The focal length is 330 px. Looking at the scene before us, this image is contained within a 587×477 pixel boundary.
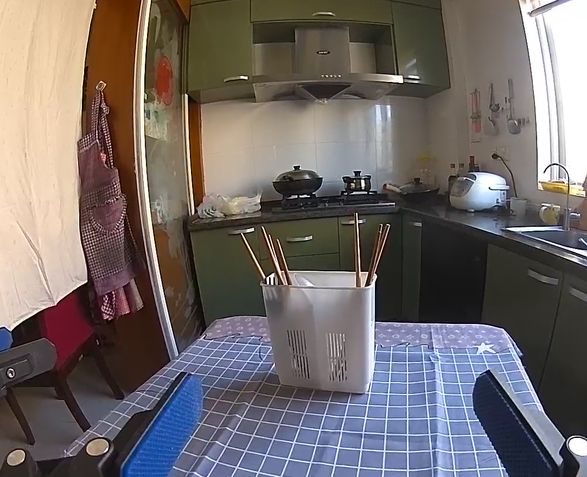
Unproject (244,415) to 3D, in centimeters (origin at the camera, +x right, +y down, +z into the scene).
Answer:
(-7.1, 23.1, 39.6)

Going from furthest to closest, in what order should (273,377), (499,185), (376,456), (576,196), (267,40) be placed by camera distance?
(267,40), (499,185), (576,196), (273,377), (376,456)

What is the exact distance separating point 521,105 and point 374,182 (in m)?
1.27

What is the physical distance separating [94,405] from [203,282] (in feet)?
3.30

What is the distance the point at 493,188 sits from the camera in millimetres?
1563

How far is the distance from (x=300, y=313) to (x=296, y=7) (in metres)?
2.20

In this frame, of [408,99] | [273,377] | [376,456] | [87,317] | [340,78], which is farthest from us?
[408,99]

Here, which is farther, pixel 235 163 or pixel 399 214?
pixel 235 163

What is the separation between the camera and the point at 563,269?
0.70 metres

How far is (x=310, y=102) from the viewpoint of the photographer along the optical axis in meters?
2.38

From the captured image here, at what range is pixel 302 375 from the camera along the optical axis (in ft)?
1.45

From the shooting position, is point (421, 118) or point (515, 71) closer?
point (515, 71)

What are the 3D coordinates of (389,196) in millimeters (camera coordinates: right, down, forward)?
(656, -304, 2250)

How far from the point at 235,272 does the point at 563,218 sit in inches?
70.80

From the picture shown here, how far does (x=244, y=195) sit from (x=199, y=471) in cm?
224.2

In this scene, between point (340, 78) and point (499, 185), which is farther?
point (340, 78)

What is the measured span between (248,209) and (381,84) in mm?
1200

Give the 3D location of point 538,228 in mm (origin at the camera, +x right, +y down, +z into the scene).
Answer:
(980, -74, 1088)

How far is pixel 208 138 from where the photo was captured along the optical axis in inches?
93.37

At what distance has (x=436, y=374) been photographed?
1.406 ft

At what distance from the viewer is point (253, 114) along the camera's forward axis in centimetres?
236.6

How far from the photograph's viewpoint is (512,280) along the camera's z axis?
94.5 centimetres

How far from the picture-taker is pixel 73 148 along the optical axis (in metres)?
1.21
